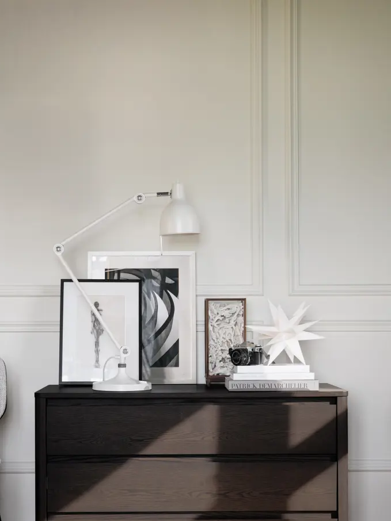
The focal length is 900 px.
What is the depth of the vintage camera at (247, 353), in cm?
333.0
